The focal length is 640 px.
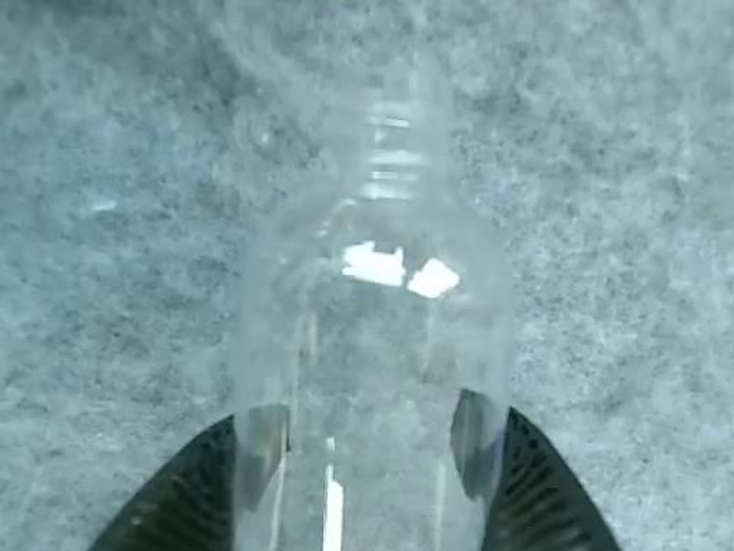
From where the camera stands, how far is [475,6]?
0.437ft

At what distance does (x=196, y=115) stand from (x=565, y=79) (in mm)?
77

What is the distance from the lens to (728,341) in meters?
0.144

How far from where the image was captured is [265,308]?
0.435 feet

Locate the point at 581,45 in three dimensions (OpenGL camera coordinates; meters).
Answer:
(0.045, 0.048, -0.135)

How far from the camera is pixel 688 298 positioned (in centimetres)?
14.2

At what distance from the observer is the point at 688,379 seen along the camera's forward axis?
0.144 m

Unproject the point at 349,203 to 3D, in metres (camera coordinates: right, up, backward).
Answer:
(-0.003, 0.014, -0.130)

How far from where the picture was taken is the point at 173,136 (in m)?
0.135

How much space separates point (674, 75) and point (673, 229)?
0.033m

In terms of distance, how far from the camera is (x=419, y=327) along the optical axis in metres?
0.131

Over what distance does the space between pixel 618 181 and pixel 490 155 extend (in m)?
0.029

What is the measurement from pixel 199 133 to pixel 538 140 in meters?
0.071

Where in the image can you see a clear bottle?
(375, 314)

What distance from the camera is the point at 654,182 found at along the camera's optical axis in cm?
13.9
